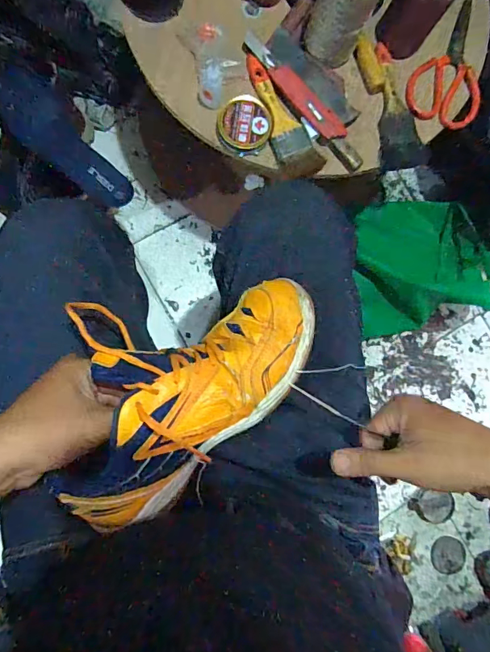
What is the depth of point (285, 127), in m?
0.569
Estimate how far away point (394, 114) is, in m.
0.576
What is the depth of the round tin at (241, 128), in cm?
55.8
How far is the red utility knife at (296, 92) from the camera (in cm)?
57.0
